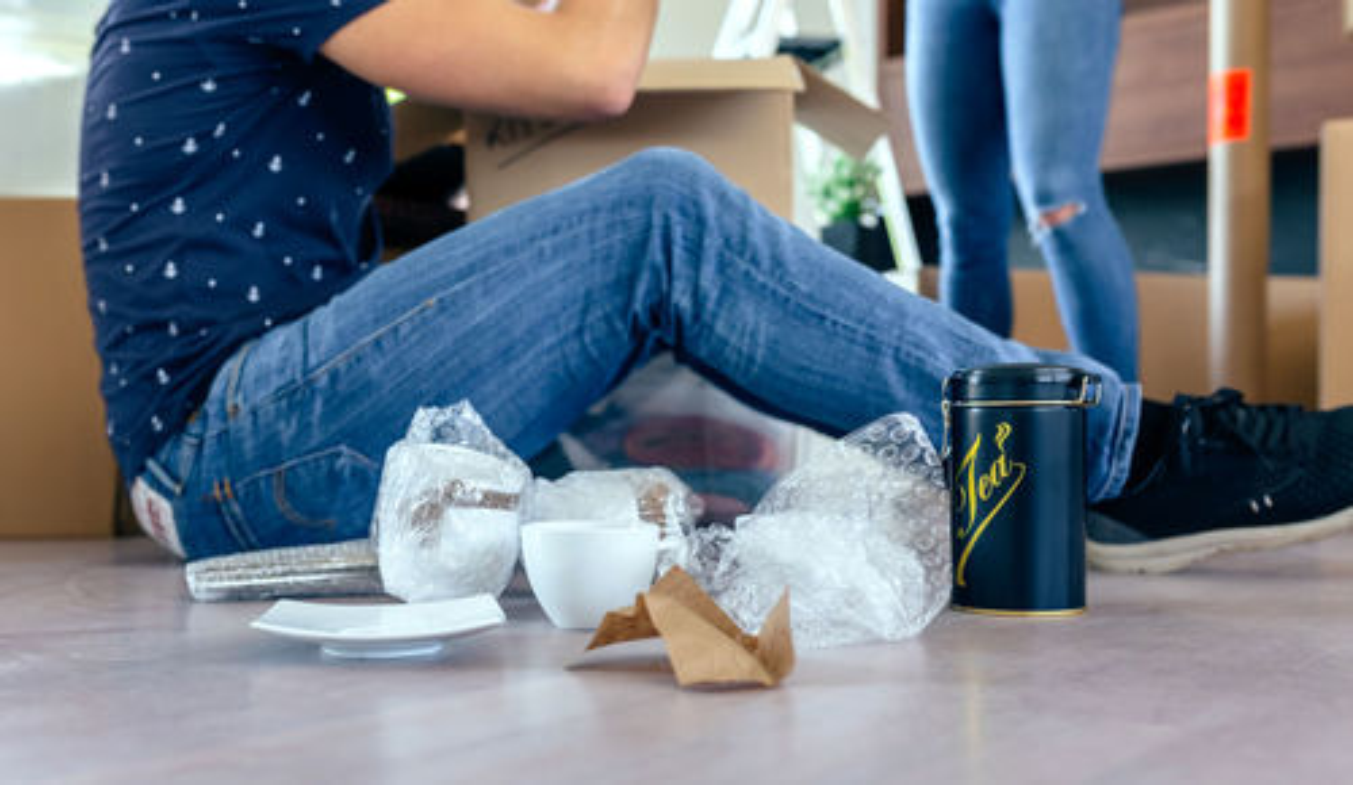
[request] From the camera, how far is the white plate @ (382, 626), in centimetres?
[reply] 130.0 cm.
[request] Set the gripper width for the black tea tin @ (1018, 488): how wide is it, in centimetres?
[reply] 9.2 cm.
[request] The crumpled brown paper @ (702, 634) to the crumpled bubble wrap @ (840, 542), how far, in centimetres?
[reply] 19.1 cm.
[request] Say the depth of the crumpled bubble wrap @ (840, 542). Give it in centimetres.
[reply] 136.0 cm.
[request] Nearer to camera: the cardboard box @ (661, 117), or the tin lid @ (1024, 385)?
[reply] The tin lid.
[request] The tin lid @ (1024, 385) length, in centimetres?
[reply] 10.5 cm.
